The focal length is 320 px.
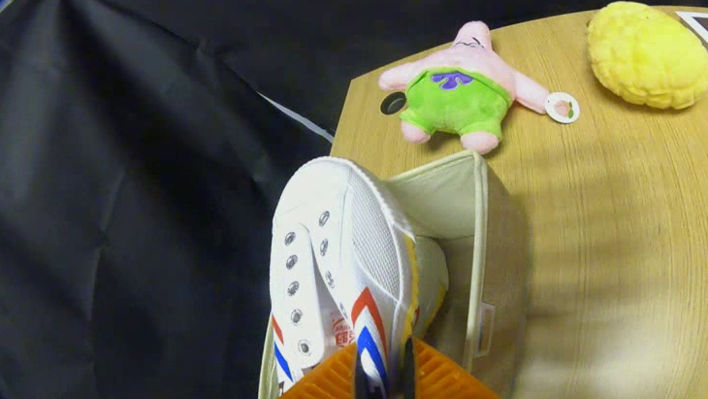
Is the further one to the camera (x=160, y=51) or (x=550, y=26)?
(x=160, y=51)

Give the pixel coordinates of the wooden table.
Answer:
(677, 256)

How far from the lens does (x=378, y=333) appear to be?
119 mm

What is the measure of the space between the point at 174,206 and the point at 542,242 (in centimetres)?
86.7

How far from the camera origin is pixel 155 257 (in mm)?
728

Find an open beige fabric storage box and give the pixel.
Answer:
(478, 237)

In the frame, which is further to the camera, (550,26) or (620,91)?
(550,26)

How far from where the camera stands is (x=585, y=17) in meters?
0.39

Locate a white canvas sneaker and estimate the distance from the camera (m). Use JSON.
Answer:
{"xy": [338, 267], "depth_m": 0.137}

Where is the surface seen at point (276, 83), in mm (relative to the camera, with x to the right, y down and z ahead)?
(-270, -455, 1002)

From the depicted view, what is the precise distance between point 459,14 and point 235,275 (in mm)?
1010

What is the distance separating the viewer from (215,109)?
2.940ft

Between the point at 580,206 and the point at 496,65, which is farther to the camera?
the point at 496,65

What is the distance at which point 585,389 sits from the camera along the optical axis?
0.20 meters

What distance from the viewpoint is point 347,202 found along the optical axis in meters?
0.15

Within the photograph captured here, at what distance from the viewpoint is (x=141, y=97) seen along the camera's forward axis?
748 mm

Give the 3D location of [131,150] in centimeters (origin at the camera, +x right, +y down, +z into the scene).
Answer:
(-62.2, -15.8, 71.7)

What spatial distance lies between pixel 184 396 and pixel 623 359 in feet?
3.24

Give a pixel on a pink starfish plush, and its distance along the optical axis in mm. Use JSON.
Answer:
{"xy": [464, 86], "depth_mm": 372}

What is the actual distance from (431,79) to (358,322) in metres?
0.39

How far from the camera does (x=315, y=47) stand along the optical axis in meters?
0.84
